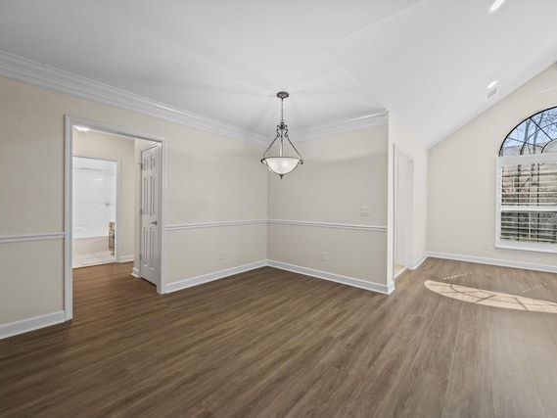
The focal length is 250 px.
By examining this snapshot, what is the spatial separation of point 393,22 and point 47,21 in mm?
2666

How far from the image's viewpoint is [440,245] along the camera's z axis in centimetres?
596

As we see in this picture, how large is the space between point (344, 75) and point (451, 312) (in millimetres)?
3051

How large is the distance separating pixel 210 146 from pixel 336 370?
3.46 m

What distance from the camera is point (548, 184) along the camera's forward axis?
4.92m

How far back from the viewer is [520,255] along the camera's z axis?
5.12 metres

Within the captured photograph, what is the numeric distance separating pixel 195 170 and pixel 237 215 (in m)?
1.13

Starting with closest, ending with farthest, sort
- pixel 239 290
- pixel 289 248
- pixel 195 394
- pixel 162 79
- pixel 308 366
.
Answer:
pixel 195 394
pixel 308 366
pixel 162 79
pixel 239 290
pixel 289 248

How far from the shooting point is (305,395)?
1.67 meters

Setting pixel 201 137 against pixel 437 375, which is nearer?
pixel 437 375

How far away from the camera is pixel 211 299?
3.29 m

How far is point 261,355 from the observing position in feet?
6.90

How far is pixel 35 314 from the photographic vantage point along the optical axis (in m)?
2.43

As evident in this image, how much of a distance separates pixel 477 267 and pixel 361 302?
352 cm

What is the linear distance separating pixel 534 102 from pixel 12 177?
8.35 meters

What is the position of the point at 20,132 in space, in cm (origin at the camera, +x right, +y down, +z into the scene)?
(-250, -74, 233)

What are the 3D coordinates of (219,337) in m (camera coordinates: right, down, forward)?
(-0.58, 1.25, 2.38)

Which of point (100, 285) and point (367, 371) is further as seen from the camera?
point (100, 285)

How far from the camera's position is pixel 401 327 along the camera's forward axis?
8.68 ft

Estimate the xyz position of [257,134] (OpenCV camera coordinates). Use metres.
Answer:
(-0.40, -1.42, 4.69)

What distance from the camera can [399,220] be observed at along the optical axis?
205 inches

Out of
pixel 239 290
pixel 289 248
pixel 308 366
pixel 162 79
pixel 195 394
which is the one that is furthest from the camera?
pixel 289 248

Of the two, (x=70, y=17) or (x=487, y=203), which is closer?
(x=70, y=17)
